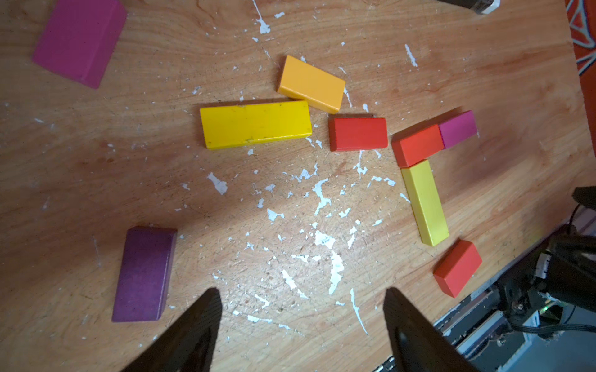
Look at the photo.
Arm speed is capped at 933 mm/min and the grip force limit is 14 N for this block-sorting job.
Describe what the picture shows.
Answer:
Red, yellow, orange and purple blocks are scattered on a worn wooden tabletop, with two dark gripper fingers at the bottom edge and some dark equipment and cables at the right.
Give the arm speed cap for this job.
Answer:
933 mm/min
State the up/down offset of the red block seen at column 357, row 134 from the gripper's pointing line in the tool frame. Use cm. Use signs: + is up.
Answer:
+3.4
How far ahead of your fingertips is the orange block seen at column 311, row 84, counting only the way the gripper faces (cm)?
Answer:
14.3
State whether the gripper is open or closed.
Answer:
It is open.
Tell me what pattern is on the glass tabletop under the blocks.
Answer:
The tabletop isn't glass; it's a brown wood-grain surface with pale scuffs and chips.
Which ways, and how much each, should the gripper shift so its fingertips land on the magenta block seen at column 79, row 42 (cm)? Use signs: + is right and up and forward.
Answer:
-14.6, +10.2, +9.9
